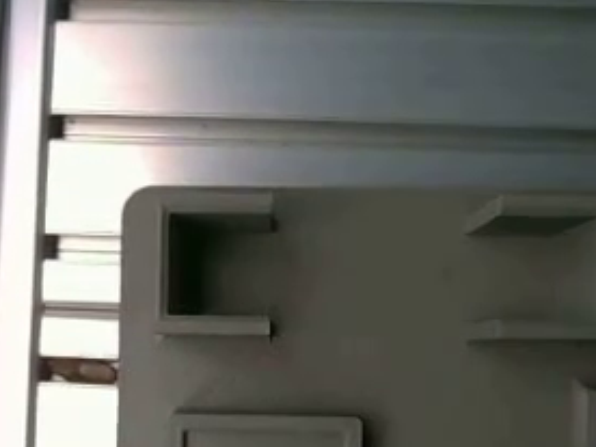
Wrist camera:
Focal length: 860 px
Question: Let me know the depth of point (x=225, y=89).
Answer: 28.7 centimeters.

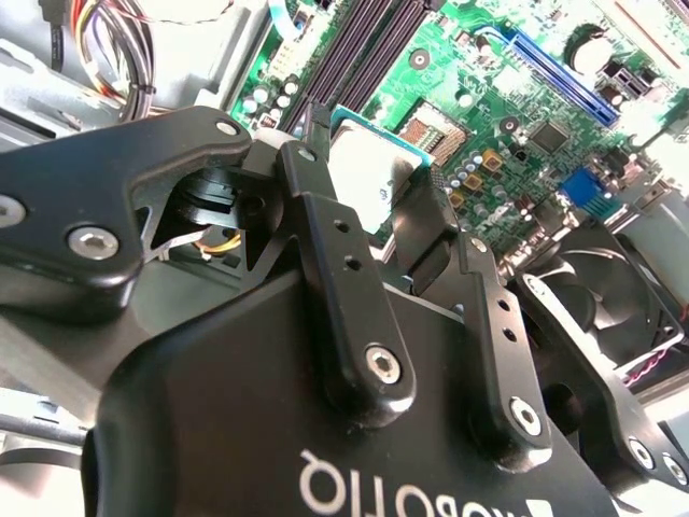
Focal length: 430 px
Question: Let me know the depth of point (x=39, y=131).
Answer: 22.8 centimeters.

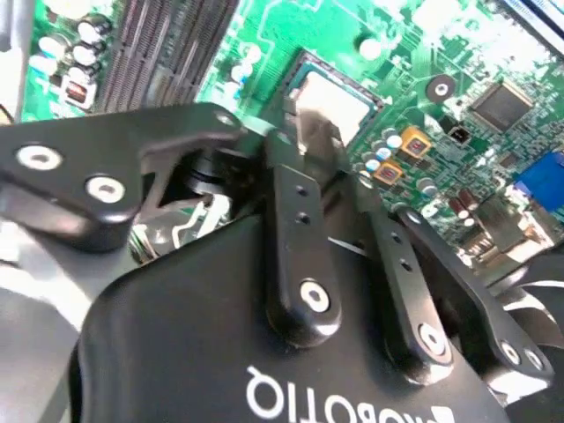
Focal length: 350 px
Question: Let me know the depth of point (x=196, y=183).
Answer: 11.1 centimeters.

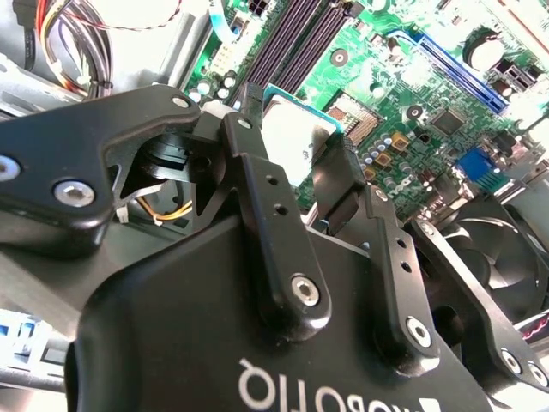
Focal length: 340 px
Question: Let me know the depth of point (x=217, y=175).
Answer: 11.8 centimeters.

